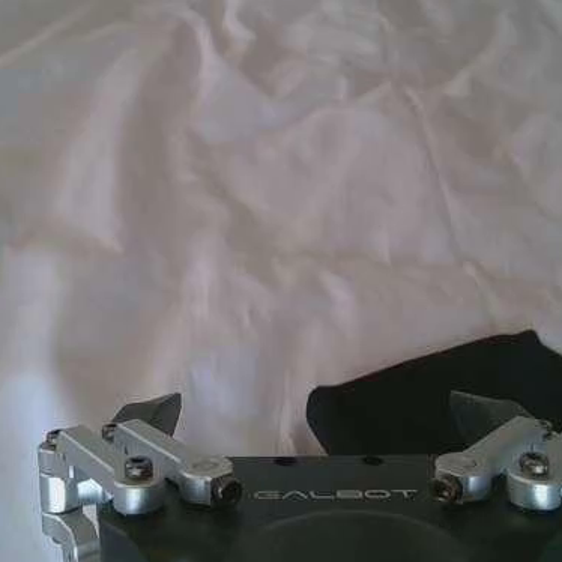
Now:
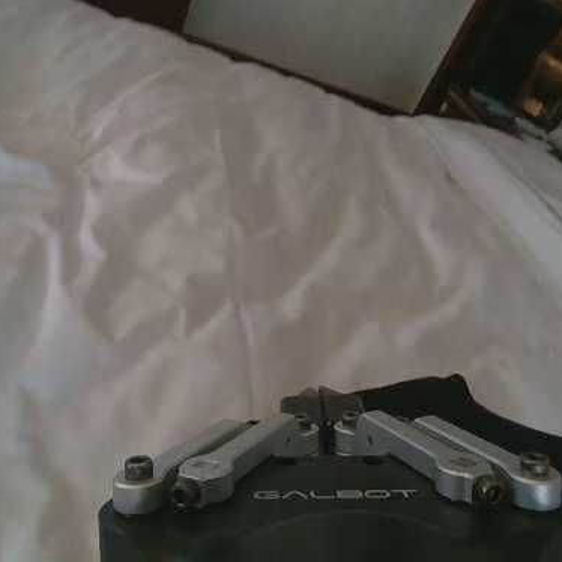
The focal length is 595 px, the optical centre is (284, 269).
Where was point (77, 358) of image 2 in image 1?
[241, 112]
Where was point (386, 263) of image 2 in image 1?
[553, 67]
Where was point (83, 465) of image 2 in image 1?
[261, 196]
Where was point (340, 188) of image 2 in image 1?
[489, 4]
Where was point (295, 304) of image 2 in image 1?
[459, 89]
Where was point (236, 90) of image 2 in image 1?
out of view
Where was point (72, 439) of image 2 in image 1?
[247, 176]
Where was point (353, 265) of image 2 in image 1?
[516, 65]
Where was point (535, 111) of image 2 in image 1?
out of view
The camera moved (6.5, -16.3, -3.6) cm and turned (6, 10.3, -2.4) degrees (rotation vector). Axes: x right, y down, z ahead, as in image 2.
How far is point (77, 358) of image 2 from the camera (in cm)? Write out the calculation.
Same point in image 1: (241, 112)
Lens distortion: small
Without the rotation = (241, 112) rotated by (-6, -10.3, 2.4) degrees = (138, 170)
Disparity in y = 170 − 358 = -188 px
Pixels from centre = 170 − 269 = -99 px
Depth = (focal length × move down − pixels from centre × move ahead) ÷ disparity = (595 × (-16.3) − (-99) × (-3.6)) ÷ (-188) = (-9698.5 − 356.4) ÷ (-188) = -10054.9 ÷ (-188) = 53.5 cm
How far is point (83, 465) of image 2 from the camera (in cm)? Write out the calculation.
Same point in image 1: (261, 196)
Lens distortion: small
Without the rotation = (261, 196) rotated by (-6, -10.3, 2.4) degrees = (154, 255)
Disparity in y = 255 − 465 = -210 px
Pixels from centre = 255 − 269 = -14 px
Depth = (focal length × move down − pixels from centre × move ahead) ÷ disparity = (595 × (-16.3) − (-14) × (-3.6)) ÷ (-210) = (-9698.5 − 50.4) ÷ (-210) = -9748.9 ÷ (-210) = 46.4 cm
